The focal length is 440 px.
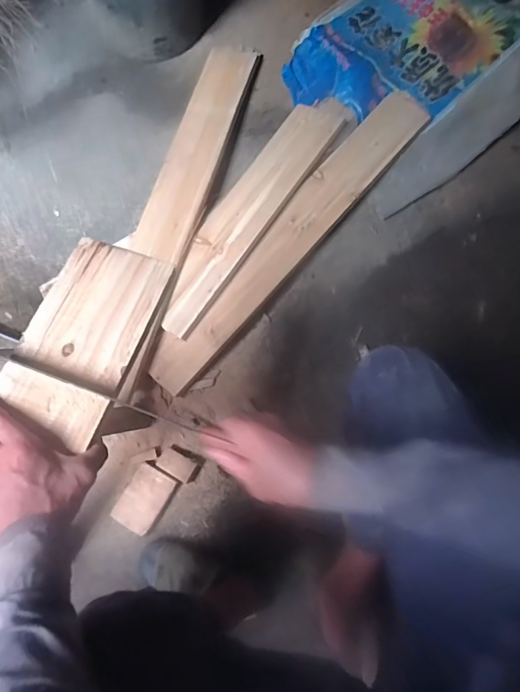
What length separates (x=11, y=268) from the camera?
1.023 meters

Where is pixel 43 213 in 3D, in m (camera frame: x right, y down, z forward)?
(-0.516, -0.315, 1.041)

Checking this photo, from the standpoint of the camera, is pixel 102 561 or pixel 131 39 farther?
pixel 131 39

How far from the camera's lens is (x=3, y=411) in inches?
17.43

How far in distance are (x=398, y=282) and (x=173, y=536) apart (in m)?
0.735

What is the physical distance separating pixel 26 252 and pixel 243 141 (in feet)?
1.932

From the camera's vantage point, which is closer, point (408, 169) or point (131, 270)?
point (131, 270)

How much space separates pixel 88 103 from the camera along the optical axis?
3.602 feet

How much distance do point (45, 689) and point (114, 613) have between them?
135 millimetres

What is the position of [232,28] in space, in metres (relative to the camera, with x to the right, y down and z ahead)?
(-0.073, -0.847, 1.164)

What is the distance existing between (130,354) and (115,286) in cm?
8.8

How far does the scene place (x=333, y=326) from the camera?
1001 millimetres

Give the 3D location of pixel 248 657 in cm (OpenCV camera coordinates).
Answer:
(-1.1, 31.7, 44.5)

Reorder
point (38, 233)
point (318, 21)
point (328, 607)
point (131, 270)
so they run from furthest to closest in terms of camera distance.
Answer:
point (318, 21) > point (38, 233) > point (328, 607) > point (131, 270)

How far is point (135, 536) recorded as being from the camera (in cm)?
87.5

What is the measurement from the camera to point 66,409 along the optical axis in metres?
0.458

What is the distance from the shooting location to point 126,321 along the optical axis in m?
0.497

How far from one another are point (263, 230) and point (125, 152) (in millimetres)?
404

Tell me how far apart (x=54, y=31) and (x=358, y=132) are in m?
0.848

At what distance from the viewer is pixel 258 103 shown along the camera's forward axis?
1116mm

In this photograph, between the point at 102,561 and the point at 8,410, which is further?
the point at 102,561

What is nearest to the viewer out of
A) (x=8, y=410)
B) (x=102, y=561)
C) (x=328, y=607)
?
(x=8, y=410)

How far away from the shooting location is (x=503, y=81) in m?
1.026
